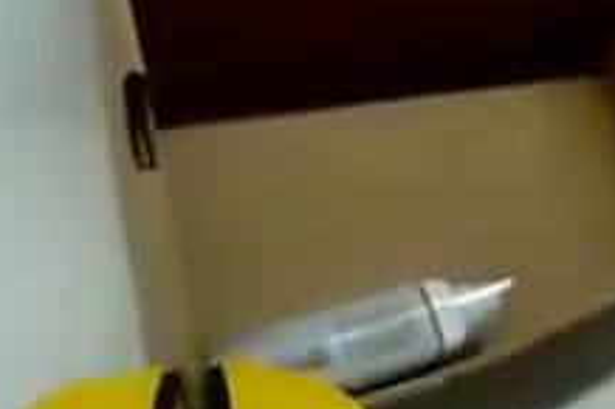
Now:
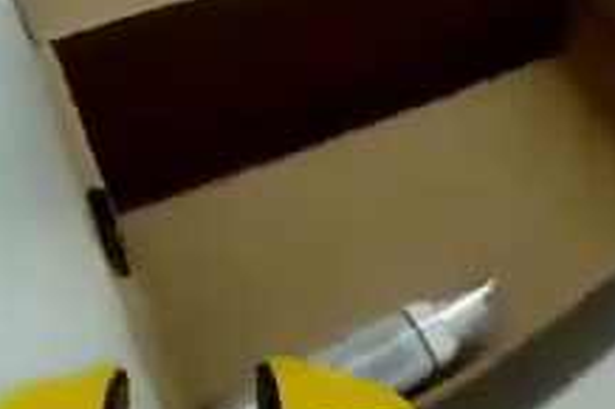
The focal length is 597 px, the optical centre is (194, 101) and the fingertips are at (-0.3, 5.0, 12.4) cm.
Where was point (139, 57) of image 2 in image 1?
out of view
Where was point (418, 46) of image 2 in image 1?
[470, 30]
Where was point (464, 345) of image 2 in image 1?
[472, 336]
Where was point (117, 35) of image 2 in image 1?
out of view
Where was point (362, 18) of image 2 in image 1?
out of view
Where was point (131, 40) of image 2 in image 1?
out of view
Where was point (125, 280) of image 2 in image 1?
[150, 176]
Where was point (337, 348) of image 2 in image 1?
[350, 307]
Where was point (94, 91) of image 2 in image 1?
out of view
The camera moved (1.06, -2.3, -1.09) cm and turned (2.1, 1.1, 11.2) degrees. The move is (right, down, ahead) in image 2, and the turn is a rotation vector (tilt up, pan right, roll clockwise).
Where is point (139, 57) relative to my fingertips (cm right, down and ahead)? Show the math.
Same point in image 1: out of view, so can't triangulate
Estimated depth: about 22.0 cm
Right of the camera = (x - centre x) * depth / focal length = (139 - 194) * 22.0 / 597 = -2.0 cm
Down from the camera = (y - centre y) * depth / focal length = (57 - 101) * 22.0 / 597 = -1.6 cm
From the fingertips = (right, down, depth) - fingertips = (-2.0, -1.6, 22.0) - (-0.3, 5.0, 12.4) = (-1.7, -6.6, 9.6) cm
Between the fingers? no
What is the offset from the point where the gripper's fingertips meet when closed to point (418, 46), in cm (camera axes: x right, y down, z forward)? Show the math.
Same point in image 1: (470, 30)
Lens distortion: too large to triangulate
Estimated depth: about 28.5 cm
Right of the camera: about 11.3 cm
Down from the camera: about -2.8 cm
From the fingertips = (right, down, depth) - fingertips = (11.3, -2.8, 28.5) - (-0.3, 5.0, 12.4) = (11.6, -7.8, 16.1) cm
Between the fingers? no
